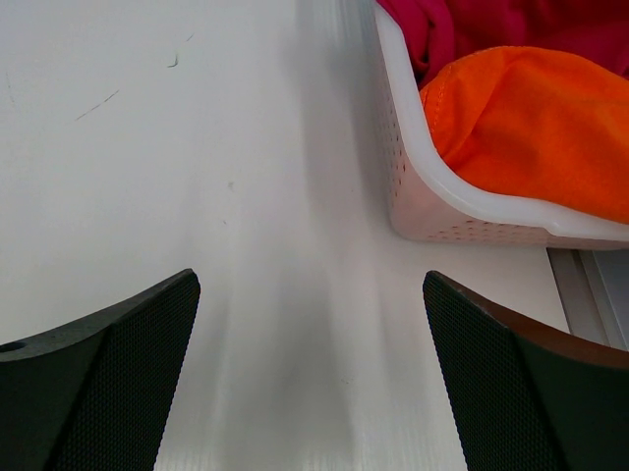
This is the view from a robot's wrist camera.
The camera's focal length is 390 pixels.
Compared with the fingertips, the white tub at <413, 196> sits off to the side by 0.054 metres to the right.
Measured along the approach axis, the fingertips are short of the white tub at <413, 196> by 0.066 metres.
The fingertips would draw level with the orange tee at <531, 118> after a forward move of 0.066 metres.
The lateral move that lines the hand up with the orange tee at <531, 118> is 0.098 metres to the right.
